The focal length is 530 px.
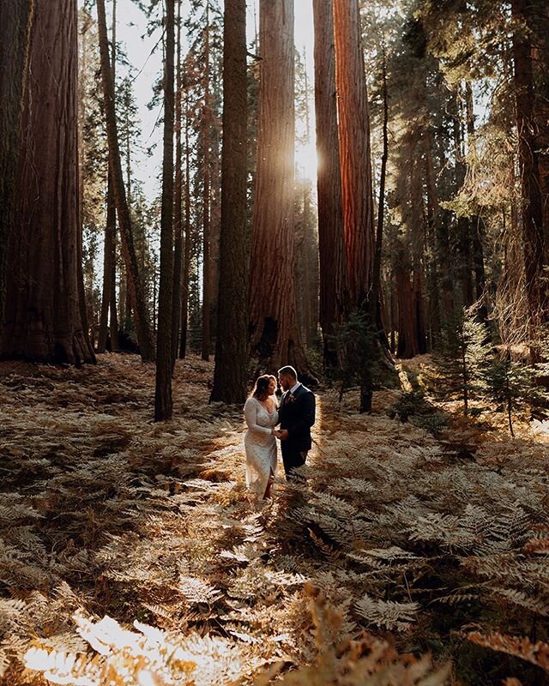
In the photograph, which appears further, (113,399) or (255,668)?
(113,399)

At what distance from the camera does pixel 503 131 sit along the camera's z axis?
9398 mm

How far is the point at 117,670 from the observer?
5.69ft

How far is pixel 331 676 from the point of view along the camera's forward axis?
1.26m

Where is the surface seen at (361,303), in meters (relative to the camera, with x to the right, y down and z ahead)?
(2.19, -0.98, 13.27)

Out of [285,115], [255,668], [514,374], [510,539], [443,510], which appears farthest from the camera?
[285,115]

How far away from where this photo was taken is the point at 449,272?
21.9 metres

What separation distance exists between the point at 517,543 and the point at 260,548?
1.62m

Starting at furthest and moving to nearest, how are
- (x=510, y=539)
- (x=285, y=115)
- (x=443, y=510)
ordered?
(x=285, y=115) > (x=443, y=510) > (x=510, y=539)

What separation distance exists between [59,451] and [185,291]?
16664 millimetres

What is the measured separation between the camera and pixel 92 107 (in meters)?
28.2

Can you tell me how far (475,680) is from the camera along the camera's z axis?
2.08 meters

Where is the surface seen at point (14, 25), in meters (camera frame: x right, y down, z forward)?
(-1.98, -2.42, 4.02)

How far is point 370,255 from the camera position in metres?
14.1

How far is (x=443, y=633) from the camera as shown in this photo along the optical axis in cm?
253

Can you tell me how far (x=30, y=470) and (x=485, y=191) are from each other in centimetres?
882

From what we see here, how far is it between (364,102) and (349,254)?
4.24 meters

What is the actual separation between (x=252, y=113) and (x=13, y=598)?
78.5 feet

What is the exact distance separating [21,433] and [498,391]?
6.75 meters

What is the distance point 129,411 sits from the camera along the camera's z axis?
9141 millimetres

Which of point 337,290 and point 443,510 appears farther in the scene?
point 337,290

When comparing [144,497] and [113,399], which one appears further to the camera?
[113,399]

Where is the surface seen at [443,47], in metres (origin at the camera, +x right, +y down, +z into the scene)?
(3.30, -5.79, 10.34)
